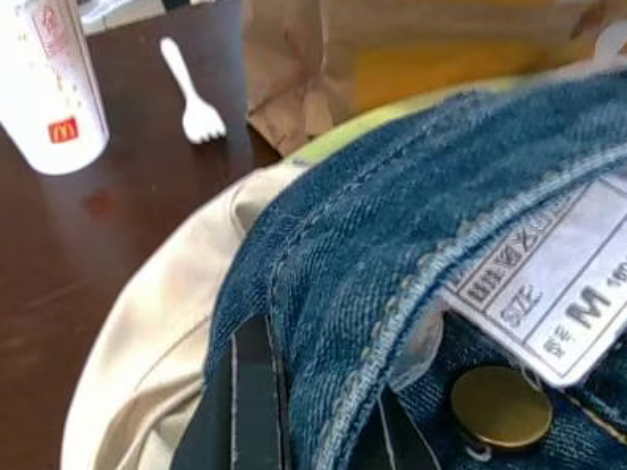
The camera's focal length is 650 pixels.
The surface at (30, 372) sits 0.327 m from the camera.
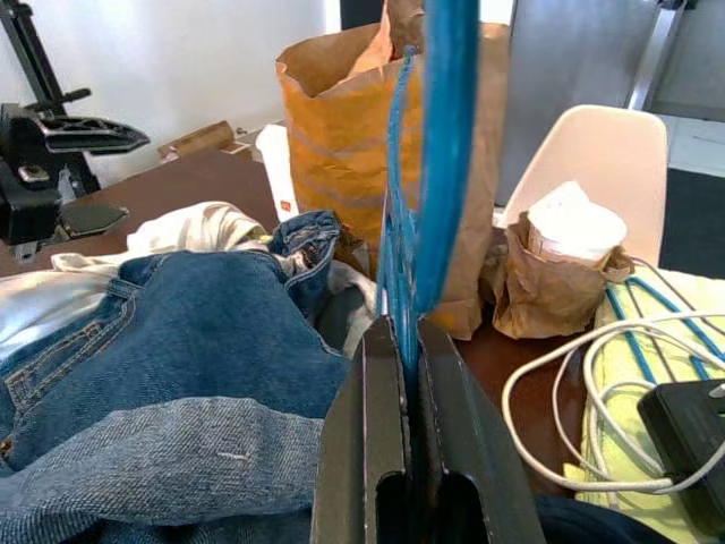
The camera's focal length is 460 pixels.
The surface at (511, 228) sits 0.460 m from the camera.
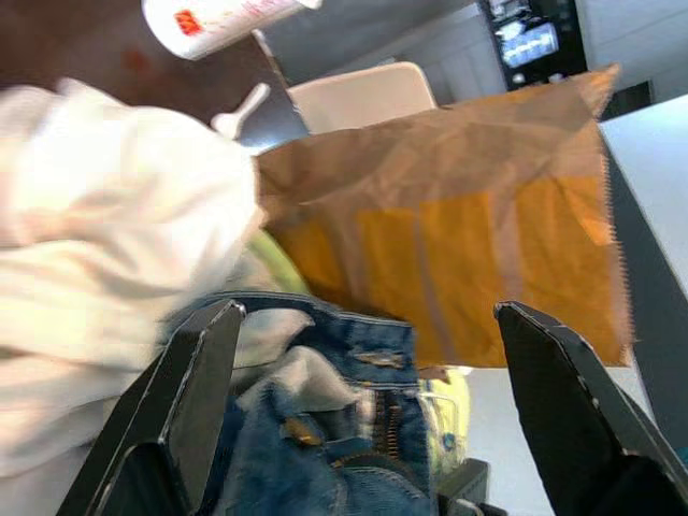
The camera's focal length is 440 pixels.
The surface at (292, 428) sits 0.169 m from the camera.
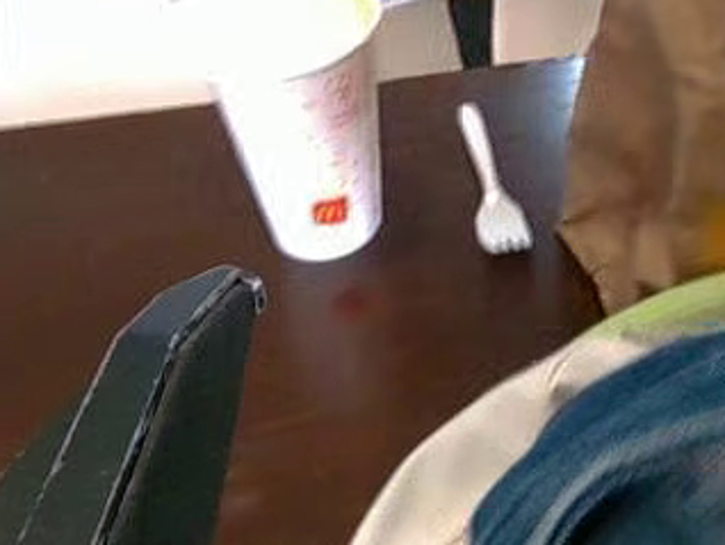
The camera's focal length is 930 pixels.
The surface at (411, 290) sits 0.481 m from the camera.
